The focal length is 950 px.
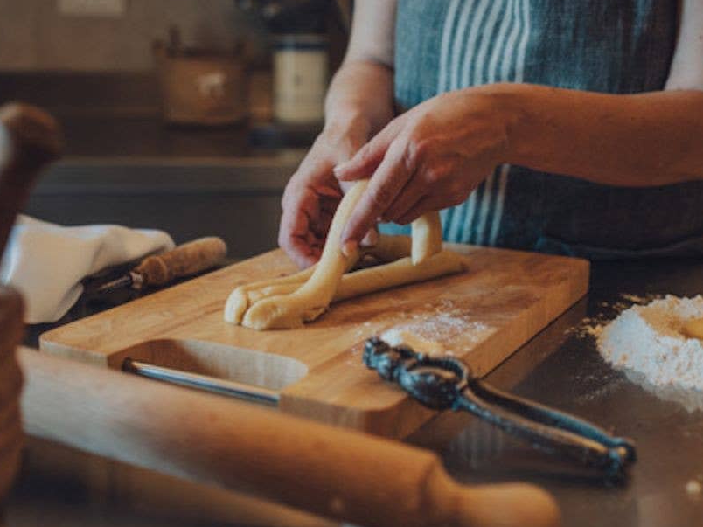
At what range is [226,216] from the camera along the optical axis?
2176 mm

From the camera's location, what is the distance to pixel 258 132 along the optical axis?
249 centimetres

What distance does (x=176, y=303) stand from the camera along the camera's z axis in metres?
1.05

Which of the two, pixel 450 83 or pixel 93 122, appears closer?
pixel 450 83

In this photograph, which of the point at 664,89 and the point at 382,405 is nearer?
the point at 382,405

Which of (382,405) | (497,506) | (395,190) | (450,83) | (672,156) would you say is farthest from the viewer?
(450,83)

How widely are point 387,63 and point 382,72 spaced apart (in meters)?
0.03

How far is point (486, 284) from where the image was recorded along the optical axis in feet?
3.70

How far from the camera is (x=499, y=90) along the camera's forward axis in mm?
1083

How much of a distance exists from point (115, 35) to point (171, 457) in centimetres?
249

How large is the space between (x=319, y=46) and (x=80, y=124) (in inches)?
28.2

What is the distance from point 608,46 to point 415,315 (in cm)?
55

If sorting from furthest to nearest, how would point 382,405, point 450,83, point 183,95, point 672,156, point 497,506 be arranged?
point 183,95 → point 450,83 → point 672,156 → point 382,405 → point 497,506

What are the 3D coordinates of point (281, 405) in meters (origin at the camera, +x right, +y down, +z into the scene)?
(-0.06, 0.12, 0.78)

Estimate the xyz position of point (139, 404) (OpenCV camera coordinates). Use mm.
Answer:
(-133, 88, 593)

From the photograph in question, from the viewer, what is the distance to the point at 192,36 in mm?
2888

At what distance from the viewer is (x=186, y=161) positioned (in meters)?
2.14

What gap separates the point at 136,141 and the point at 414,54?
113 cm

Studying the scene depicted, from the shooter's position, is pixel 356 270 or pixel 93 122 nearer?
pixel 356 270

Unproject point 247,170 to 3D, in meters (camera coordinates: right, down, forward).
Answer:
(-0.23, -0.21, 2.14)

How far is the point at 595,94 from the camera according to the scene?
114 cm

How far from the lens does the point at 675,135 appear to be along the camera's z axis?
1178 millimetres

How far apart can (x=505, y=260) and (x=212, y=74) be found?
1.58 metres
